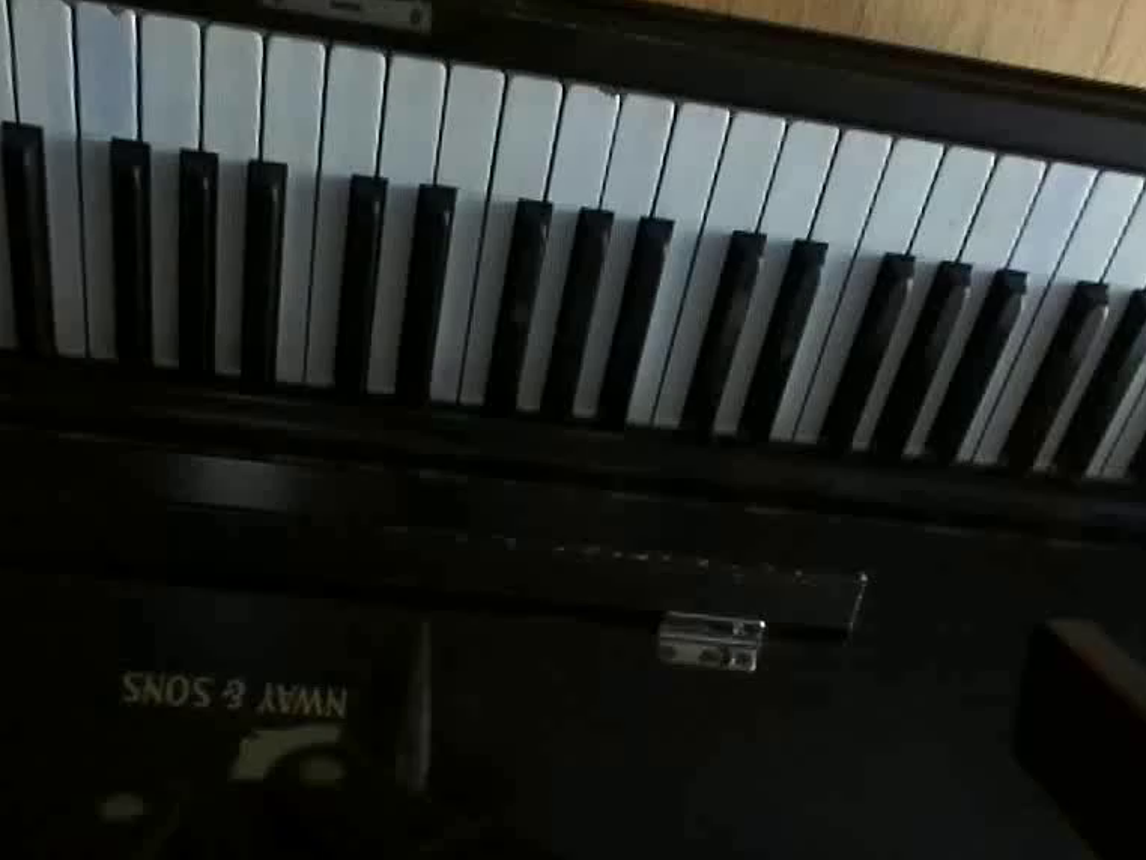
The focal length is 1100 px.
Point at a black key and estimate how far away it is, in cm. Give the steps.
Position in the image: (534, 212)
Edge pixels: (496, 413), (535, 201)
Apparent size = sqrt((535 - 496)^2 + (413 - 201)^2) = 216 px
Physical size: about 9.7 cm
Depth = focal length * physical size / apparent size = 1100 * 9.7 / 216 = 49.4 cm
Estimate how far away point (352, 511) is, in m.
0.423
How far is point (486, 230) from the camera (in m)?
0.472
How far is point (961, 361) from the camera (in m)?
0.517
